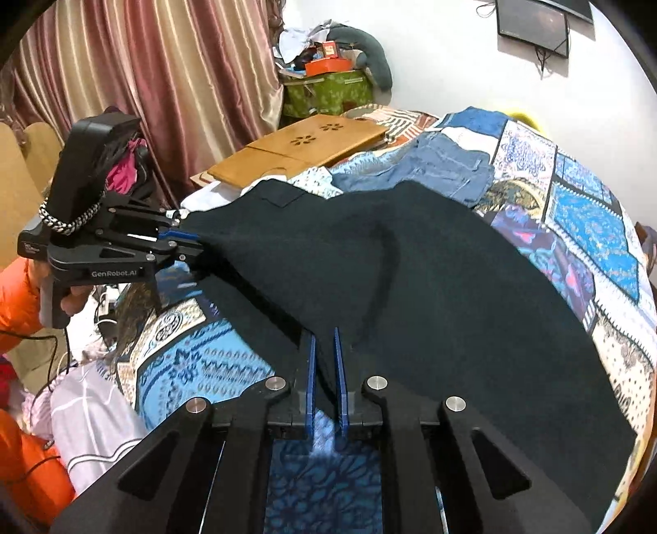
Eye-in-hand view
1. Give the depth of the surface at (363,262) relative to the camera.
It's about 177 mm away.
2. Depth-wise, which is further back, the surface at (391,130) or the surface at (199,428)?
Farther: the surface at (391,130)
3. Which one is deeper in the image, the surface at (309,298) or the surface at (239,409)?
The surface at (309,298), I'd say.
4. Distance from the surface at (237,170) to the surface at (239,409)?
The distance is about 680 mm.
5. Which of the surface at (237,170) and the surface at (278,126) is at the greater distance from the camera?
The surface at (278,126) is deeper.
